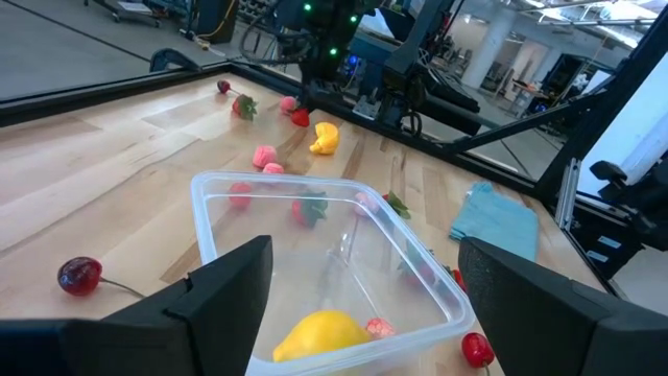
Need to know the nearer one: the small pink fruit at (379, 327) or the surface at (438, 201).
the small pink fruit at (379, 327)
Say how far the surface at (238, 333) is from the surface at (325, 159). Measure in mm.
456 millimetres
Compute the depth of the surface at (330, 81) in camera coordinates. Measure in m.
0.559 metres
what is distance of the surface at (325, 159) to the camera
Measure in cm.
52.7 centimetres
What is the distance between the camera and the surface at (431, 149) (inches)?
27.4 inches
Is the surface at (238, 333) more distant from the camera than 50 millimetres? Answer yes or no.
yes
